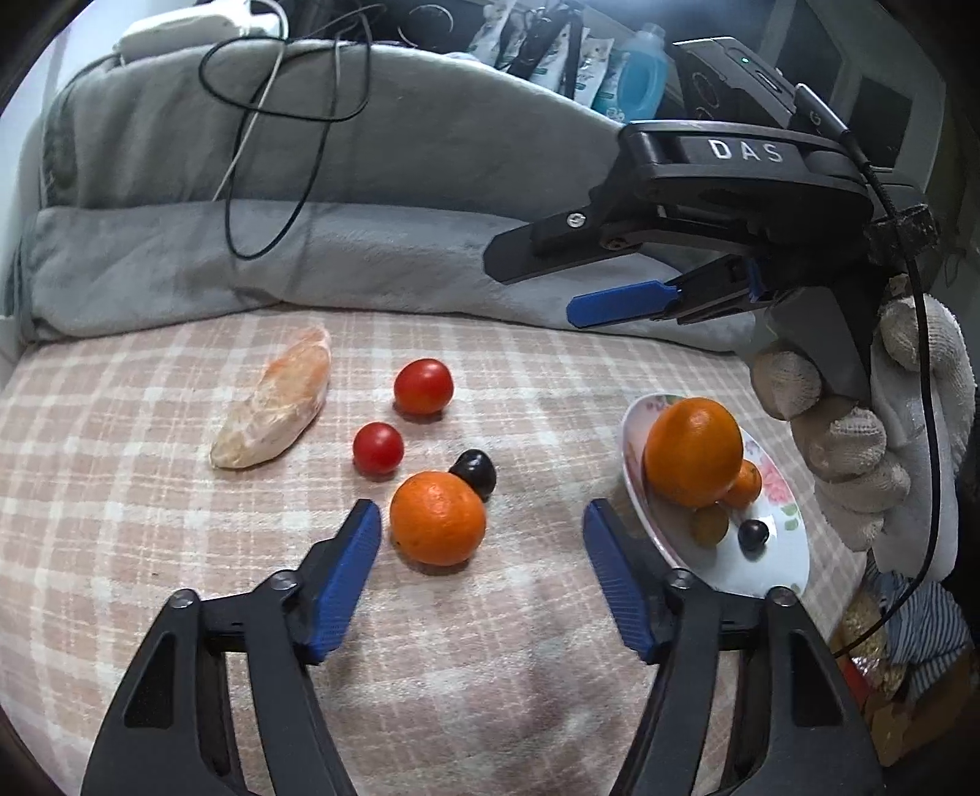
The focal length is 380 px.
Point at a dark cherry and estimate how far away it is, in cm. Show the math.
Location: (475, 472)
Opposite edges: (459, 455), (495, 487)
Size in the image = √((495 - 459)² + (487 - 455)²) = 48 px
True size ≈ 2.3 cm
Distance = focal length · true size / size in the image = 380 · 2.3 / 48 = 18.2 cm
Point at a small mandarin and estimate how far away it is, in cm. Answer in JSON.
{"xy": [437, 518], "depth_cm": 13.9}
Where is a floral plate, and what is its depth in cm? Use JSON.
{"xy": [778, 564], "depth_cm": 18.1}
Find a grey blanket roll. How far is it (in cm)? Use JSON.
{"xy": [319, 251], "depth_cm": 22.2}
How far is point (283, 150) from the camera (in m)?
0.20
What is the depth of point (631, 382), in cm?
31.2
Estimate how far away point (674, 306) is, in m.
0.17
